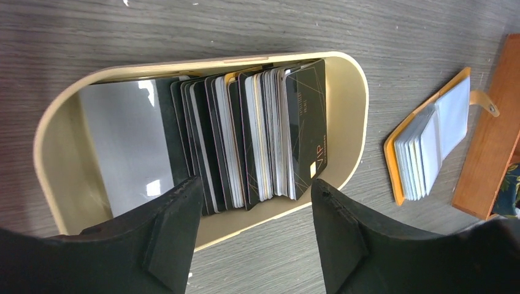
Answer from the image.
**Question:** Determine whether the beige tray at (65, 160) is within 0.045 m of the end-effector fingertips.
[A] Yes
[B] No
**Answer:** [B] No

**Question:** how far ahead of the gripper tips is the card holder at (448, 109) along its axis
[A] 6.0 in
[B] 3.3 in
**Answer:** [A] 6.0 in

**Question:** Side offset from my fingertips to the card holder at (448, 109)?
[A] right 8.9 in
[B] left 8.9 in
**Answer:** [A] right 8.9 in

